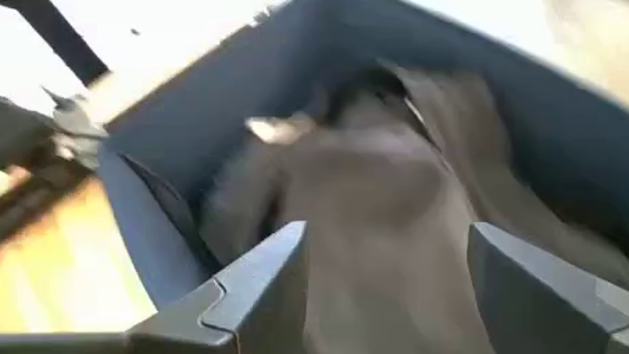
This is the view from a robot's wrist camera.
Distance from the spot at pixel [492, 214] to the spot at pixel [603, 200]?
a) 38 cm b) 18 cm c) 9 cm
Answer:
c
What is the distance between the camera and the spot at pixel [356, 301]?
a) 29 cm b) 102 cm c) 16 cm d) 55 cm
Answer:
a
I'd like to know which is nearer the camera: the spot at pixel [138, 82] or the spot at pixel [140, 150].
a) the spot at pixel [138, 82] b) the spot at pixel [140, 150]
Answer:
b
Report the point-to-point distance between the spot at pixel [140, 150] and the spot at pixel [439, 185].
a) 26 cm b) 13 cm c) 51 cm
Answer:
a
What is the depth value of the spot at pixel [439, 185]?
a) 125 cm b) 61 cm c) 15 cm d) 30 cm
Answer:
d
